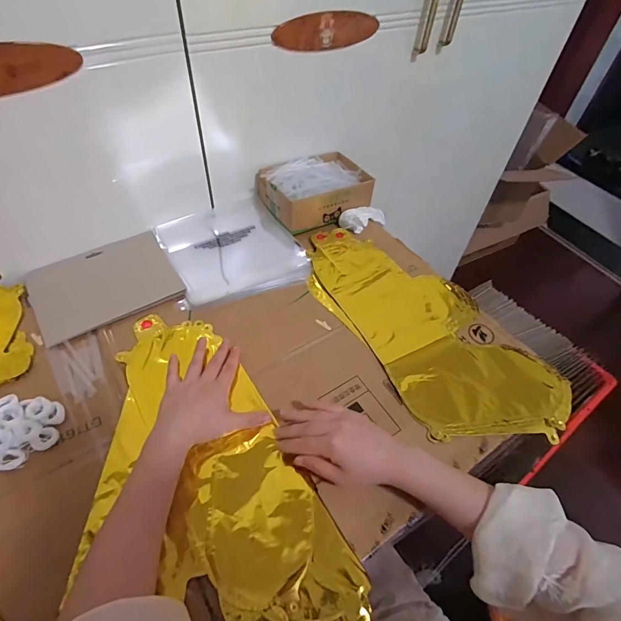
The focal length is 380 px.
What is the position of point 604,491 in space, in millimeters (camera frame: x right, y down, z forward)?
(961, 590, 1236)

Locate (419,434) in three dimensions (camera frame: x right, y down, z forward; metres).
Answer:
(0.135, 0.154, 0.468)

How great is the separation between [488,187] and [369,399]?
3.613ft

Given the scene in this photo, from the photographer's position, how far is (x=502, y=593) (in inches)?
14.20

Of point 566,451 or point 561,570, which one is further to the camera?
point 566,451

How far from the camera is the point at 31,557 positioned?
365 mm

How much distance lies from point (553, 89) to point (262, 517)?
256.6 cm

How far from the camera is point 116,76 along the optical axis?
22.17 inches

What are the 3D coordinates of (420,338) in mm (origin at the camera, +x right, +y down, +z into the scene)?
(162, 41, 559)

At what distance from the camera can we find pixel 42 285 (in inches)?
22.82

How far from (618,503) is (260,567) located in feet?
4.579

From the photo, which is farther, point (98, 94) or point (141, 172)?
point (141, 172)

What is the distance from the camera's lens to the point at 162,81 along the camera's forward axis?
1.944ft

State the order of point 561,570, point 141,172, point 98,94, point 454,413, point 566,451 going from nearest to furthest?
point 561,570, point 454,413, point 98,94, point 141,172, point 566,451

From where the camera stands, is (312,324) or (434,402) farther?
(312,324)

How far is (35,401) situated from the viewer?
0.452 m

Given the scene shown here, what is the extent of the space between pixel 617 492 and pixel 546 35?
1.372 m

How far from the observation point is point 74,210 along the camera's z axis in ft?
2.096

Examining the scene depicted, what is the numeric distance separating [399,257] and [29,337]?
1.911 feet

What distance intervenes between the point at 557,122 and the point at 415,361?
1421 millimetres

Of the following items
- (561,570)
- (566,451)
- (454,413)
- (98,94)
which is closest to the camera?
(561,570)

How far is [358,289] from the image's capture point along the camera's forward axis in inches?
24.10

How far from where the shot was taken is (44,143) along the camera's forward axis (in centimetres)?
56.2
